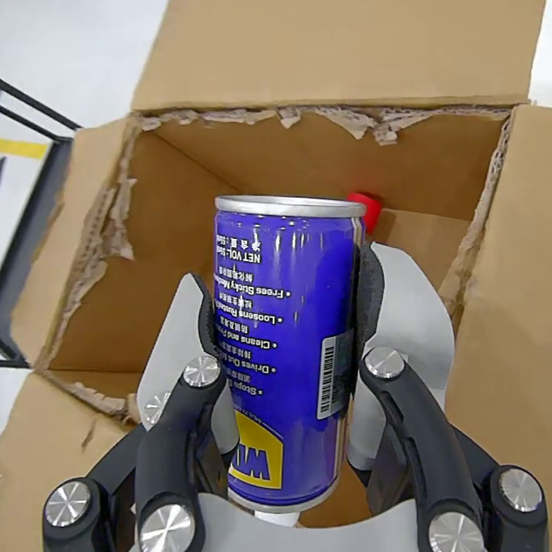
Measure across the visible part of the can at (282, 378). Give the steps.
Physical span ≈ 8.6 cm
Opposite edges: (278, 510), (289, 197)
Span in pixels = √((289 − 278)² + (510 − 197)²) = 313 px
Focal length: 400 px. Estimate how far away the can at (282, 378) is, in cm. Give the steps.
Distance from the camera = focal length × physical span ÷ span in pixels = 400 × 8.6 ÷ 313 = 11.0 cm
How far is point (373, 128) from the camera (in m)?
0.233
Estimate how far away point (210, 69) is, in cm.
28.5
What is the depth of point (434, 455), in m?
0.070
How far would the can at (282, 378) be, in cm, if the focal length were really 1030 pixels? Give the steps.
Distance from the camera = focal length × physical span ÷ span in pixels = 1030 × 8.6 ÷ 313 = 28.3 cm
